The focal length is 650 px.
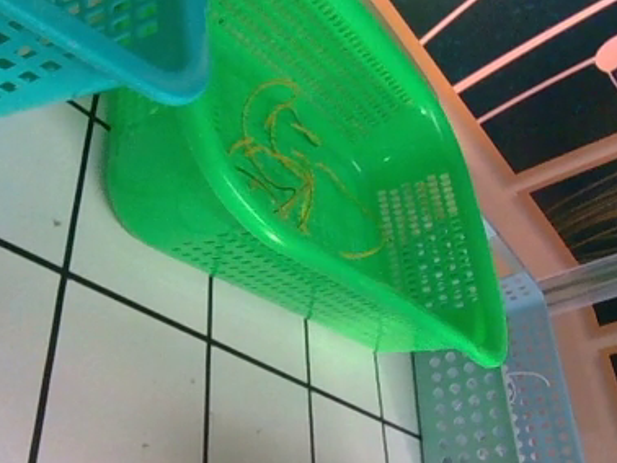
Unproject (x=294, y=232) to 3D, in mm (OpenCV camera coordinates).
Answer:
(-7, 0, 295)

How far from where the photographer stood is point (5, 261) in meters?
0.272

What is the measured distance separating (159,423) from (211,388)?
0.046 m

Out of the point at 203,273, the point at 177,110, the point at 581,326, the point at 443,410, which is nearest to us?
the point at 177,110

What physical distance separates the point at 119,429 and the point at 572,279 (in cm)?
77.9

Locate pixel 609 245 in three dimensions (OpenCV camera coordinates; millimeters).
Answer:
(401, 19, 874)

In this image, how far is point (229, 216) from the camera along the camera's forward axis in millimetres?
301

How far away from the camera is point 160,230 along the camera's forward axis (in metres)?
0.328

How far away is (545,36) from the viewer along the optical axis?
0.581 m

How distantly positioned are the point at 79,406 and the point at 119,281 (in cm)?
7.1

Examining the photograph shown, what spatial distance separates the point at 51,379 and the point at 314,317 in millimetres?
207

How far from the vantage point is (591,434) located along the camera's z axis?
84.5cm

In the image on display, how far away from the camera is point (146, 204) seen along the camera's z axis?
319 millimetres

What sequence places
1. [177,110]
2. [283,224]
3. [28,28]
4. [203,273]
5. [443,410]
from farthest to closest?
1. [443,410]
2. [203,273]
3. [283,224]
4. [177,110]
5. [28,28]

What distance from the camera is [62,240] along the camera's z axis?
0.302m

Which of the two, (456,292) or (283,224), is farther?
(456,292)

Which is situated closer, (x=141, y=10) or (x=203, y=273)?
(x=141, y=10)

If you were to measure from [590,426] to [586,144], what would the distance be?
385mm

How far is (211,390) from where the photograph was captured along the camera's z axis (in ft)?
1.155

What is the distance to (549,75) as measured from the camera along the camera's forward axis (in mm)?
620

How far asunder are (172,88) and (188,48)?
31 mm

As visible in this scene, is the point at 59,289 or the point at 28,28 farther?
the point at 59,289

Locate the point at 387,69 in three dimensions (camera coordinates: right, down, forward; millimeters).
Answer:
(66, -137, 554)
